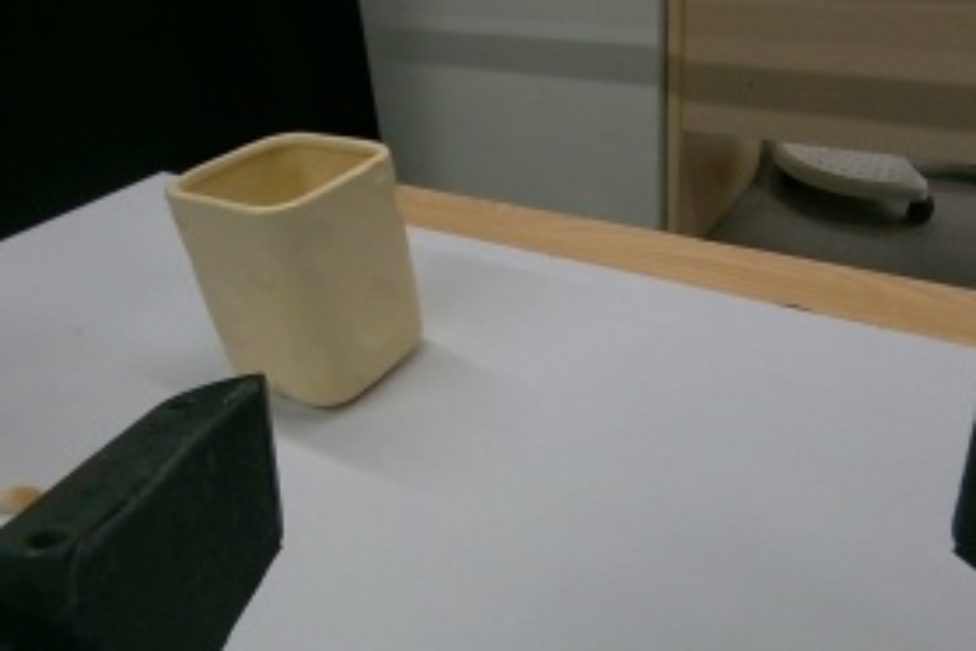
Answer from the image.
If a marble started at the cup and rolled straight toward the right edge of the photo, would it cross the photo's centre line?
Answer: yes
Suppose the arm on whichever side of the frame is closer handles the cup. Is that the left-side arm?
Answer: yes
